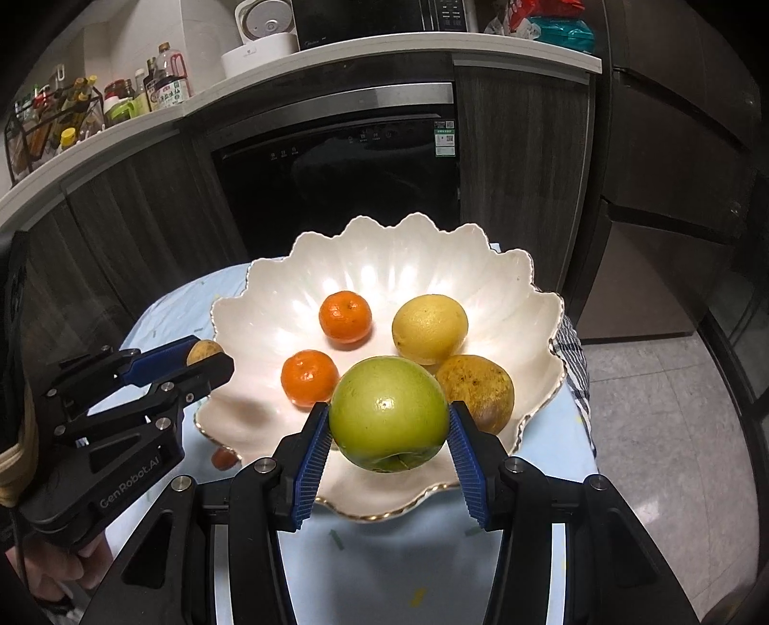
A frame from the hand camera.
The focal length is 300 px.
Would a 28mm slot accommodate the green apple widthwise? Reply YES or NO.
Answer:
NO
Can you see whether the green apple or the white scalloped bowl is farther from the camera? Answer in a sentence.
Answer:
It's the white scalloped bowl.
Please give distance of the white scalloped bowl at (404, 261) from the green apple at (388, 413). Report lengths in millimeters. Tell me briefly.
Answer:
Straight line: 237mm.
